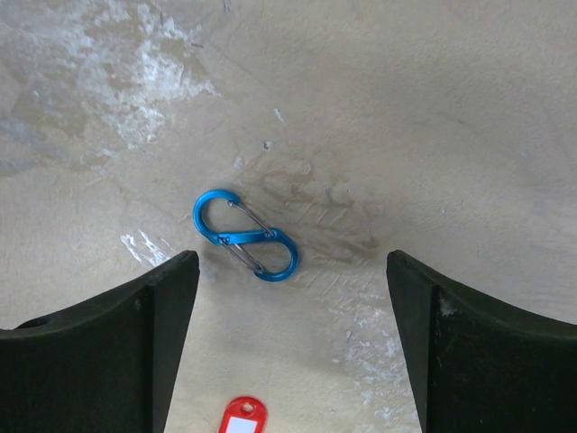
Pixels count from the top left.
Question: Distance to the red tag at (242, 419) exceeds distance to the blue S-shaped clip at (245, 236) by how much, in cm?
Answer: 3.0

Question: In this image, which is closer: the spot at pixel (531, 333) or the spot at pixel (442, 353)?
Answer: spot at pixel (531, 333)

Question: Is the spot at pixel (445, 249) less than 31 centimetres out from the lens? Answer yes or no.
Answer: yes

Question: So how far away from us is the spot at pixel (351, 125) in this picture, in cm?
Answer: 14.5

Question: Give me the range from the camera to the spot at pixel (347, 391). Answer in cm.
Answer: 18.2

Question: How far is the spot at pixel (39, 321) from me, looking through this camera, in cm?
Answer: 7.7

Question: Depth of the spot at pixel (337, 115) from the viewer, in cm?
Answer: 14.4

